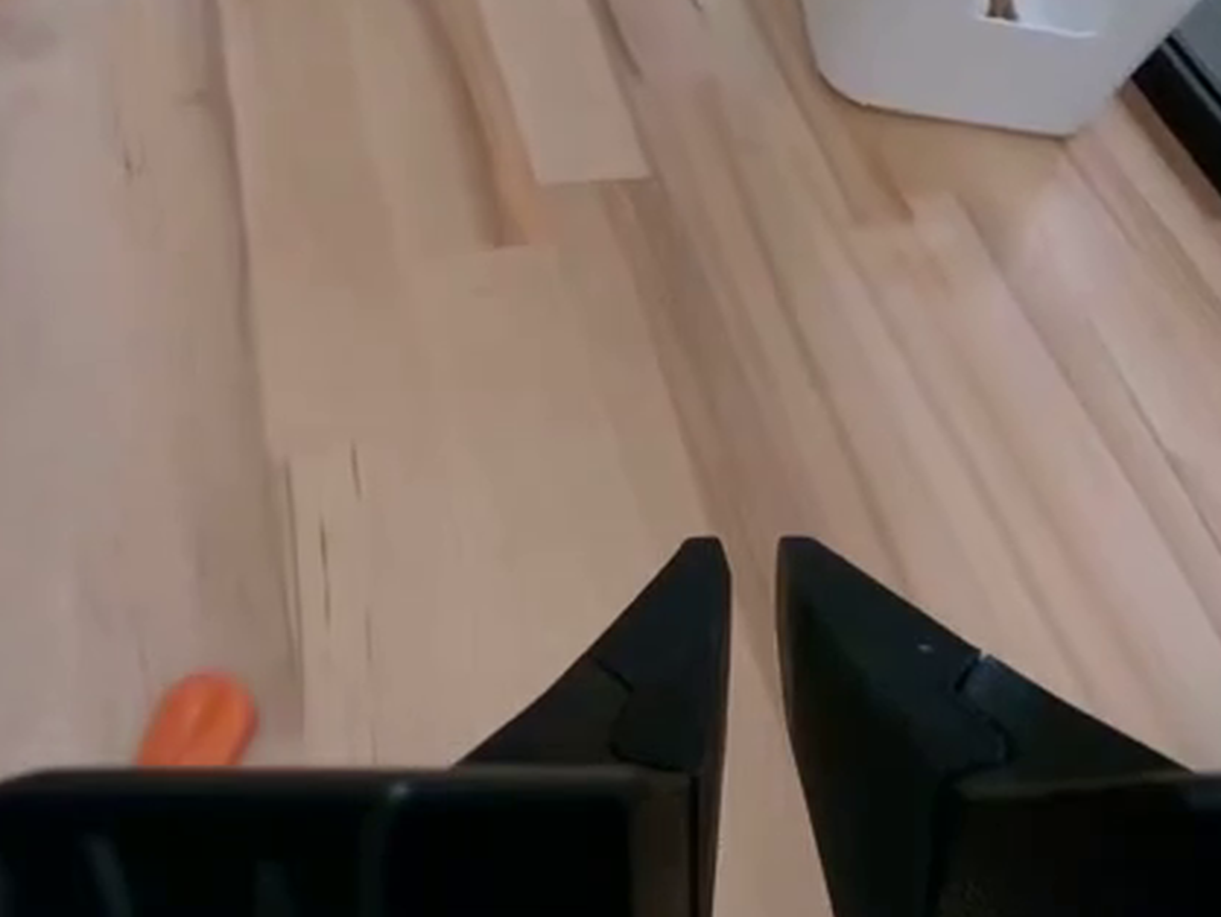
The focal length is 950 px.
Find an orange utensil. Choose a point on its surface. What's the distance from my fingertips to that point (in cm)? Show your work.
Where the fingertips would meet: at (766, 570), depth ~ 10.9 cm
Orange utensil: at (203, 722), depth ~ 20.8 cm
Forward = object depth - fingertip depth = 20.8 - 10.9 = 9.9 cm
Right of the fingertips ~ -11.5 cm
Down from the fingertips ~ 5.1 cm
Distance = sqrt(forward**2 + right**2 + down**2) = sqrt(9.9**2 + (-11.5)**2 + 5.1**2) = 16.0 cm
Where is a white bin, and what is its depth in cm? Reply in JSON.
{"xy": [977, 77], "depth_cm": 36.8}
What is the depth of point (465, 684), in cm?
22.8
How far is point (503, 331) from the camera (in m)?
0.285
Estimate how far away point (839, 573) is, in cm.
9.5
